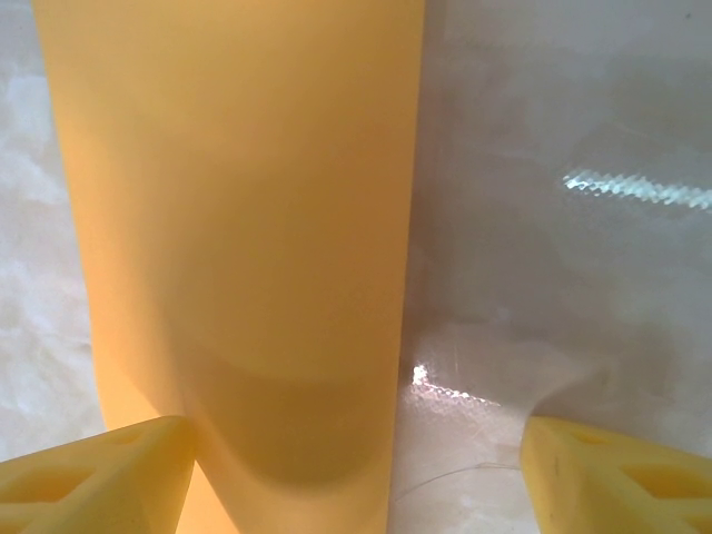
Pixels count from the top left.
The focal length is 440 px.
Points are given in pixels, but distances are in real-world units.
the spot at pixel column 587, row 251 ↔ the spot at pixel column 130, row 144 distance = 0.09 metres
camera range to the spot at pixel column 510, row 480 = 0.10 metres
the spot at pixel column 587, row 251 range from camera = 0.08 metres
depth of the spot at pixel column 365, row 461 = 0.10 metres
